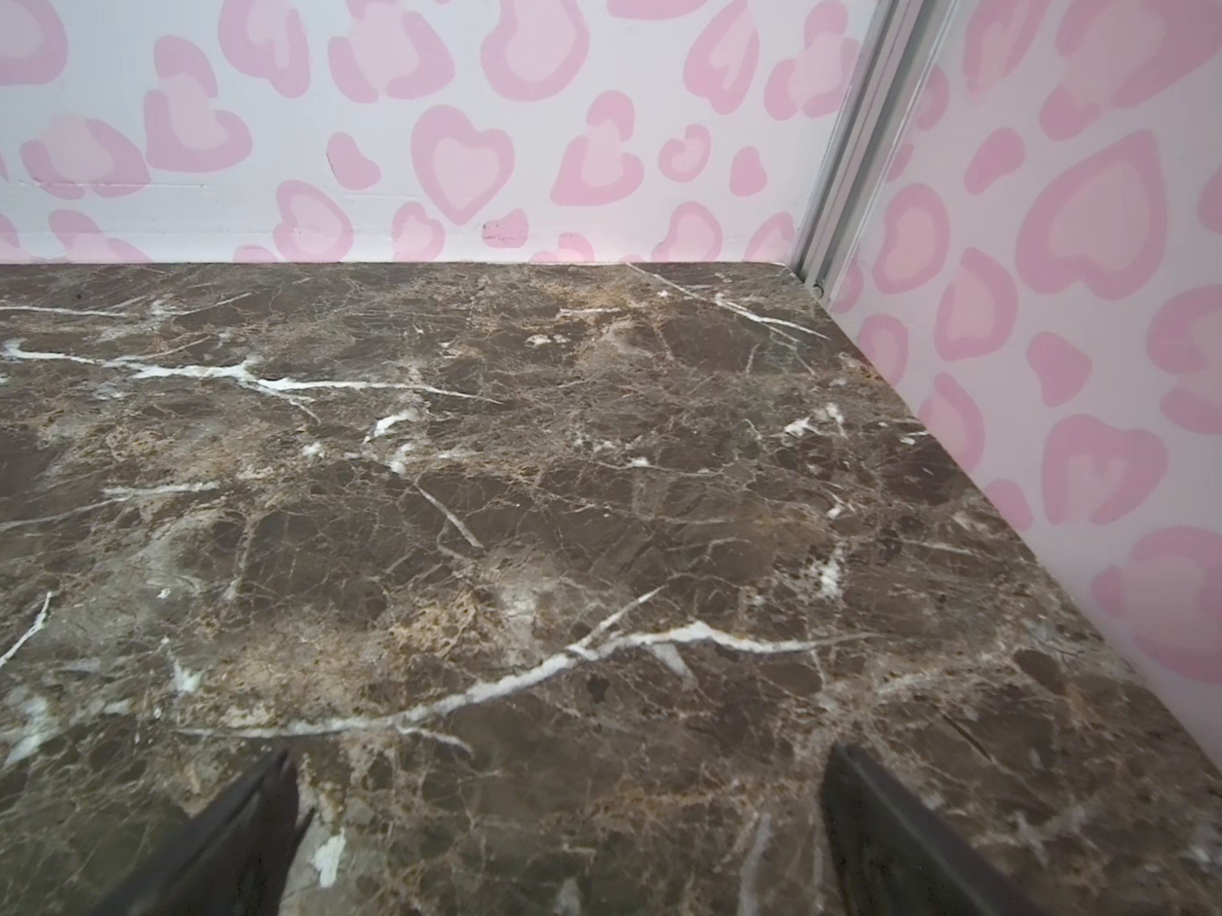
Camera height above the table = 0.190 metres.
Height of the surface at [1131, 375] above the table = 0.050 metres.
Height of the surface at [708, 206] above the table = 0.029 metres.
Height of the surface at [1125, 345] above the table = 0.059 metres.
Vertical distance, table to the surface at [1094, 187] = 0.108 metres.
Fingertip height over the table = 0.089 metres.
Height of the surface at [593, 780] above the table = 0.000 metres.
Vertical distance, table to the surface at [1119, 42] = 0.161 metres.
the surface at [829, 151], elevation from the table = 0.071 metres.
